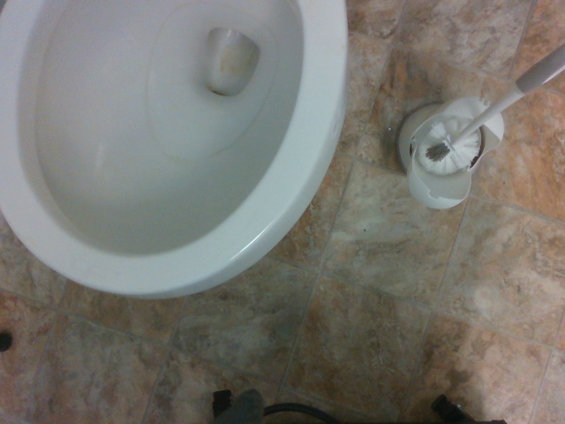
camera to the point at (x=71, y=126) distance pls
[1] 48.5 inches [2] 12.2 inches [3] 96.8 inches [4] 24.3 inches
[4]
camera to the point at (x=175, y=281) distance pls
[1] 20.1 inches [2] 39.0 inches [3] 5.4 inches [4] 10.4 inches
[1]
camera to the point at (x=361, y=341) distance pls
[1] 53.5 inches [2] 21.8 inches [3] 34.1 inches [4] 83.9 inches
[3]
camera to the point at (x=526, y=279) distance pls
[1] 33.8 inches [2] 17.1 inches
[1]
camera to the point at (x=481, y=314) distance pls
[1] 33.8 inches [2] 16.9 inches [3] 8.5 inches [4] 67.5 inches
[1]
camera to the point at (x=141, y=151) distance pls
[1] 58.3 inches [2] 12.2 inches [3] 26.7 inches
[3]
